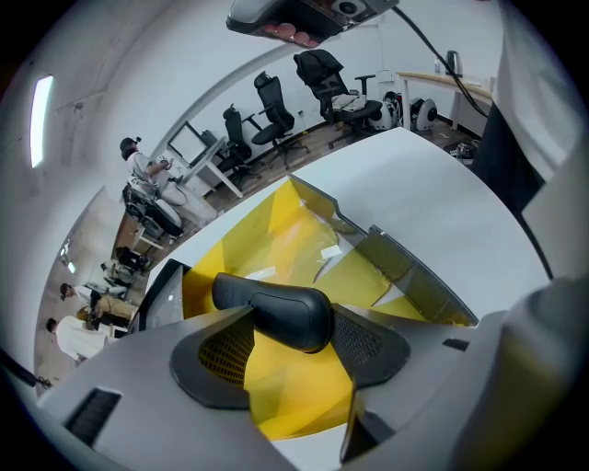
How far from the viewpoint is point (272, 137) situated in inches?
60.24

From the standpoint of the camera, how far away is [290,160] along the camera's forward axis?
6.173 ft

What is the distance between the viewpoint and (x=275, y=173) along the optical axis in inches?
73.75

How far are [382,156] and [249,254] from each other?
9.73 inches

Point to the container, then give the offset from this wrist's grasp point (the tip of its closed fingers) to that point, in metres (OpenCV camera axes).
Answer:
(303, 241), offset (0.004, -0.049, 0.057)

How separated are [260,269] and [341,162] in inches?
8.23

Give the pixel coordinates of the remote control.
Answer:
(275,311)

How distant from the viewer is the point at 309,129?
209.1cm

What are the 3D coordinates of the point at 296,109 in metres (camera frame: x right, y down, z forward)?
(0.057, -2.080, 1.801)

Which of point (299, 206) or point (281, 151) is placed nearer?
point (299, 206)

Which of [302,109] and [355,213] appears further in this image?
[302,109]

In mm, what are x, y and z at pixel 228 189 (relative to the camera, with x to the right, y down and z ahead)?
(-1226, -925, 2438)

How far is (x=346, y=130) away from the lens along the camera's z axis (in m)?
1.520

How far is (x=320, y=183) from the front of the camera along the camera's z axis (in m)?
0.205

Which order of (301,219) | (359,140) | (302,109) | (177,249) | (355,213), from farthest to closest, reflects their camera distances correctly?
(302,109), (359,140), (177,249), (301,219), (355,213)

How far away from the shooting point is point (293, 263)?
16.1 cm

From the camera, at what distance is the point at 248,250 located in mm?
191

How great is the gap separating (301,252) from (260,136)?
2008mm

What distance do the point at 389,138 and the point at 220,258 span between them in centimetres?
33.7
